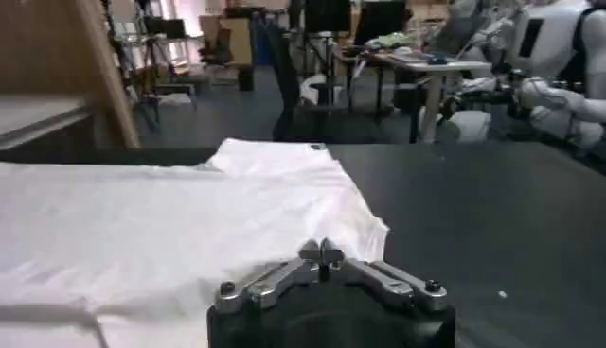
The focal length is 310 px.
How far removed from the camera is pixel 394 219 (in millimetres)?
346

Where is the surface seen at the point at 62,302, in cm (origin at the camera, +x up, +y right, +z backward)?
(-9.6, -18.8, -23.7)

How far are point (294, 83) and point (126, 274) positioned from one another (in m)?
1.561

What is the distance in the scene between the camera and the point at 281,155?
51.3 centimetres

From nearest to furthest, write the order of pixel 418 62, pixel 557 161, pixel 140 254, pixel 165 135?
pixel 140 254, pixel 557 161, pixel 418 62, pixel 165 135

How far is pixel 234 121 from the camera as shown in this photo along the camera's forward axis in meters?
3.669

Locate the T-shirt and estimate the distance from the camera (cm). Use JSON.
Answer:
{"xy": [169, 217], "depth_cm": 35.8}

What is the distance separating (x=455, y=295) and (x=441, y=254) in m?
0.050

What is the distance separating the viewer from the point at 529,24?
4.692ft

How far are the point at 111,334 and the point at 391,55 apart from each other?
73.76 inches

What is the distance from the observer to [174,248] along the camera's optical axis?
30.8 centimetres

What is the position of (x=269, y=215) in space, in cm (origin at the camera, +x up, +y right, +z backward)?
(-4.3, -4.1, -35.9)

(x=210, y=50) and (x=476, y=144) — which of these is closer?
(x=476, y=144)

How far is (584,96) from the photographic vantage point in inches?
49.11

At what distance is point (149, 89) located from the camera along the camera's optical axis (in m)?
4.389

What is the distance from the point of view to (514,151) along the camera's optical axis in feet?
1.662

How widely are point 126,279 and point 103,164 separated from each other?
1.102 feet
